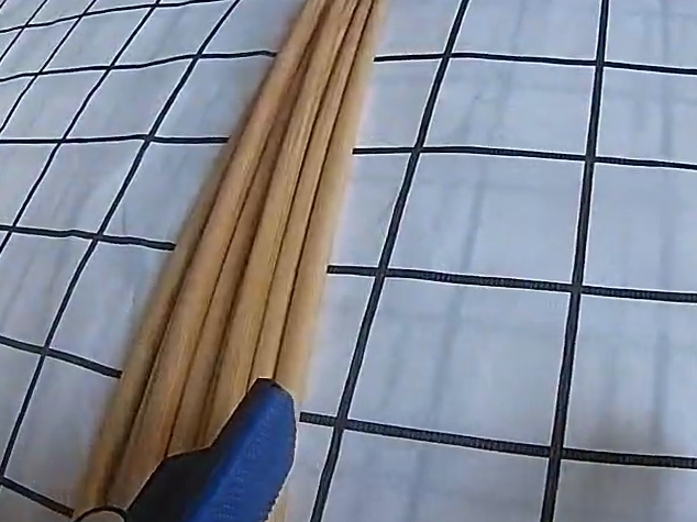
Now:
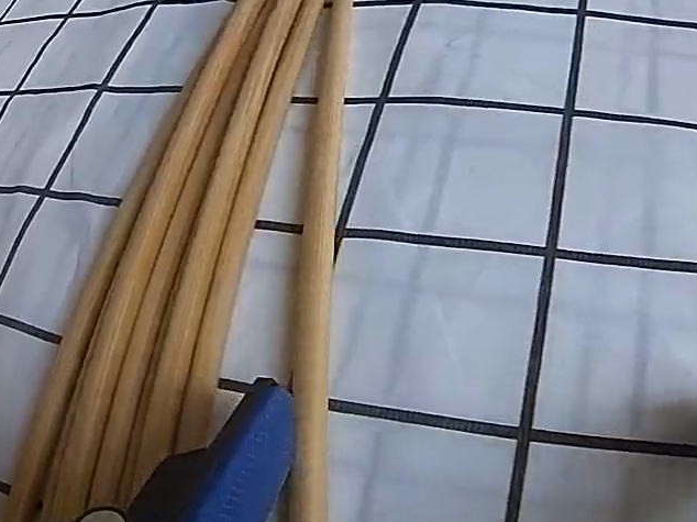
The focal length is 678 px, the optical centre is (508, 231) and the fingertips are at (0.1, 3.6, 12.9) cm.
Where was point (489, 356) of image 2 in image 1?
[521, 383]
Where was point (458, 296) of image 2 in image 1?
[492, 329]
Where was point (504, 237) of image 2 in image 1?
[533, 275]
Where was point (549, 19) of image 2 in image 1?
[569, 70]
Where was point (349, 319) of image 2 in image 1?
[391, 351]
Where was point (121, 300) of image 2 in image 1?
[179, 334]
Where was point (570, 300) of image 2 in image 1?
[593, 331]
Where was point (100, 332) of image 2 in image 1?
[160, 364]
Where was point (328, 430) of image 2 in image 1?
[374, 451]
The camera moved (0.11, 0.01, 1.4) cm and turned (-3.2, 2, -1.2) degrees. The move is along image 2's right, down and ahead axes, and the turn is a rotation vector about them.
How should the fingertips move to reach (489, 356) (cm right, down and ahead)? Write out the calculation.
Same point in image 1: (521, 383)
Lens distortion: small
Without the rotation = (521, 383) rotated by (3.2, -2, 1.2) degrees = (495, 344)
Shift in y = 344 - 356 = -12 px
Pixels from centre = 344 - 231 = 113 px
Depth = (focal length * move down - pixels from centre * move ahead) / shift = (678 * 0.01 - 113 * 1.4) / (-12) = (6.78 - 158.2) / (-12) = -151.42 / (-12) = 12.6 cm
Right of the camera = (x - centre x) * depth / focal length = (489 - 508) * 12.6 / 678 = -0.4 cm
Down from the camera = (y - centre y) * depth / focal length = (356 - 231) * 12.6 / 678 = 2.3 cm
Offset = (right, down, depth) - fingertips = (-0.4, 2.3, 12.6) - (0.1, 3.6, 12.9) = (-0.5, -1.3, -0.3) cm
Between the fingers? maybe
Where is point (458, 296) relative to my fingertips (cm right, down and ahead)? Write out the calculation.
Same point in image 1: (492, 329)
Lens distortion: small
Without the rotation = (492, 329) rotated by (3.2, -2, 1.2) degrees = (467, 290)
Shift in x = 467 - 458 = 9 px, too small to triangulate
Depth by eye ≈ 13.6 cm
Right of the camera = (x - centre x) * depth / focal length = (458 - 508) * 13.6 / 678 = -1.0 cm
Down from the camera = (y - centre y) * depth / focal length = (296 - 231) * 13.6 / 678 = 1.3 cm
Offset = (right, down, depth) - fingertips = (-1.0, 1.3, 13.6) - (0.1, 3.6, 12.9) = (-1.1, -2.3, 0.7) cm
Between the fingers? no
